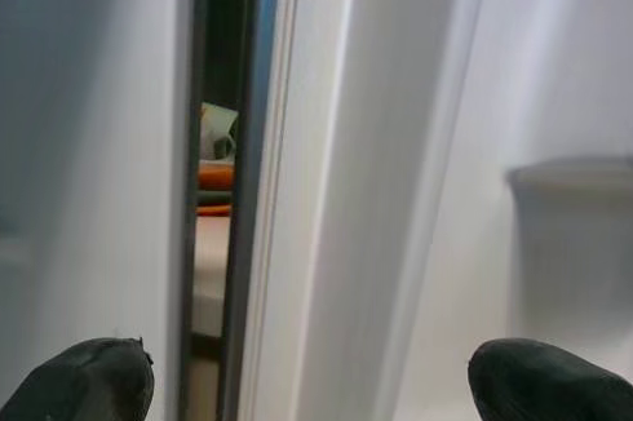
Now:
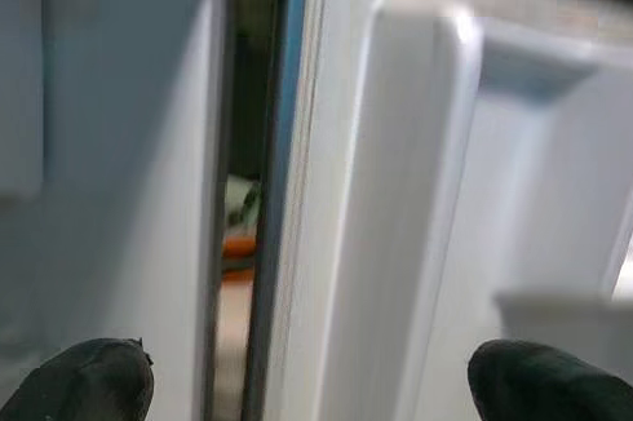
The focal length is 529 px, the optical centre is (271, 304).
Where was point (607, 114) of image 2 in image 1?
[580, 67]
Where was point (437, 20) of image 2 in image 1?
out of view
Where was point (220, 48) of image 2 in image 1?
out of view
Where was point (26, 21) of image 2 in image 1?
out of view
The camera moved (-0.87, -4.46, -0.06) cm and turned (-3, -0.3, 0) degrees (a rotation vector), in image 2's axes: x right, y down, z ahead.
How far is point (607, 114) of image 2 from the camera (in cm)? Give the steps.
In image 1: (580, 67)
Lens distortion: small
Corrected for the turn = (580, 67) rotated by (3, 0.3, 0) degrees = (592, 32)
Parallax in y = 32 − 114 = -82 px
Pixels from centre = 32 − 304 = -272 px
Depth = (focal length × move down − pixels from centre × move ahead) ÷ parallax = (529 × (-4.46) − (-272) × (-0.06)) ÷ (-82) = (-2359.34 − 16.32) ÷ (-82) = -2375.66 ÷ (-82) = 29.0 cm
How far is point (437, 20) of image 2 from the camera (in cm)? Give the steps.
In image 1: out of view, so can't triangulate
Depth by eye ≈ 22.5 cm
